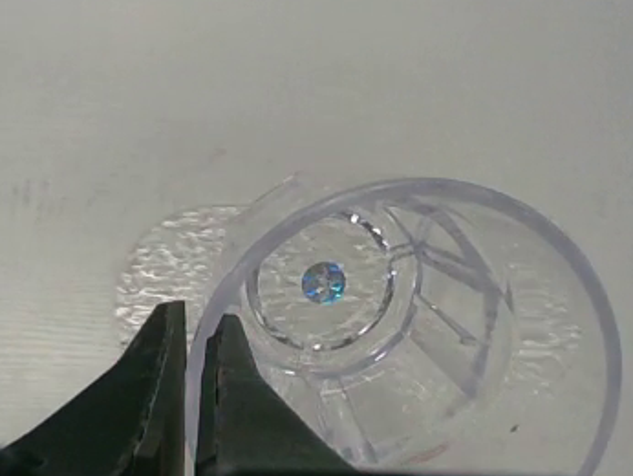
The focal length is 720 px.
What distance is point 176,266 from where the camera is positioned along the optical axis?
15.92 inches

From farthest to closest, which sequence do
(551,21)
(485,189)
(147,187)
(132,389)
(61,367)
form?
1. (551,21)
2. (485,189)
3. (147,187)
4. (61,367)
5. (132,389)

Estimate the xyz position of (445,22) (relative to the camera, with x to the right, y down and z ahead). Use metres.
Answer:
(0.084, -0.142, 0.492)

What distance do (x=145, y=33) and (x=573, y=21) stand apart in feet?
0.967

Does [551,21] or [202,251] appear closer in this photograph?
[202,251]

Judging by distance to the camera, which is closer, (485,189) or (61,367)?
(61,367)

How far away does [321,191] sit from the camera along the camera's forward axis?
44.1 centimetres

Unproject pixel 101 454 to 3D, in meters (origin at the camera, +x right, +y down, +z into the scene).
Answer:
(-0.023, 0.023, 0.073)

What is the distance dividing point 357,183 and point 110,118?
0.154 metres

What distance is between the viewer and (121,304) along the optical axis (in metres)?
0.391

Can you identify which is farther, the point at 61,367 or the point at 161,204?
the point at 161,204

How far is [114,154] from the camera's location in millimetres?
408

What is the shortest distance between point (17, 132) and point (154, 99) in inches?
3.24

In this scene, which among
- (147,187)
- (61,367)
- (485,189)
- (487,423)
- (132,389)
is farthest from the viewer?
(485,189)

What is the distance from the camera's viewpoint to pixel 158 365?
107 mm

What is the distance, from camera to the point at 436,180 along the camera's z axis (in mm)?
463

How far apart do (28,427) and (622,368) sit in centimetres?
35.7

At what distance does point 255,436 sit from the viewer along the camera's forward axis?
3.23 inches

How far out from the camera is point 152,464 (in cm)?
7.3

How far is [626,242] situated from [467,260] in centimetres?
11.3

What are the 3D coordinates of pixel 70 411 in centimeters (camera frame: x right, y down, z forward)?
(-3.1, 2.2, 8.8)

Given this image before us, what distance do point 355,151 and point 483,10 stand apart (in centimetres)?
14.2

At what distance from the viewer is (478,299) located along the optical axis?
454 millimetres
